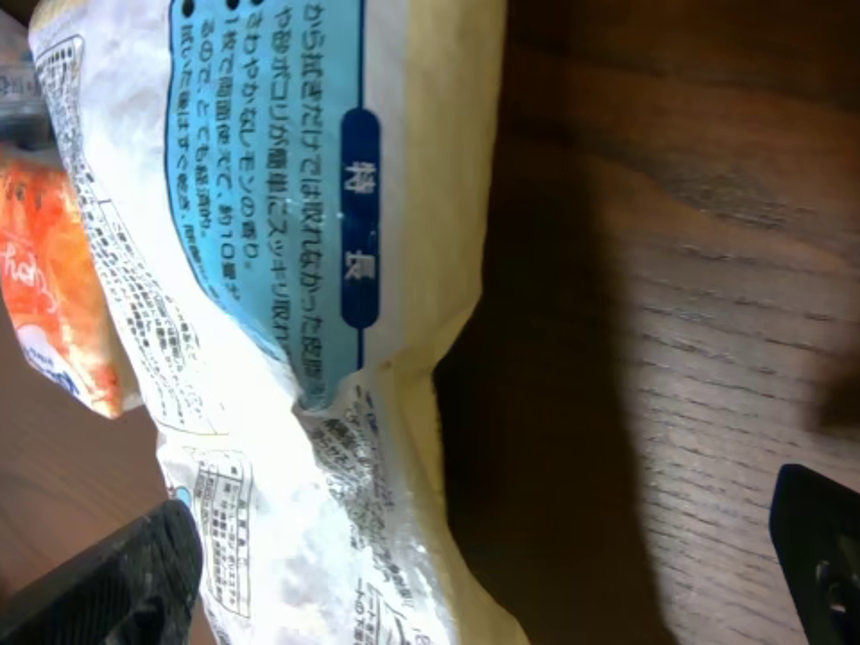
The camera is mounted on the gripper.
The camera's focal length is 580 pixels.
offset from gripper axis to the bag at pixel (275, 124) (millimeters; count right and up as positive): -24, +63
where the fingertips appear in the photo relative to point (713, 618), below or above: above
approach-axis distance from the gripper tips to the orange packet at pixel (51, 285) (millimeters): 74
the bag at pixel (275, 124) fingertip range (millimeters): 68
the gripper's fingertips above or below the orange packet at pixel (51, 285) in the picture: below
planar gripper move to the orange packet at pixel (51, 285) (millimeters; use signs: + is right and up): -114, +14
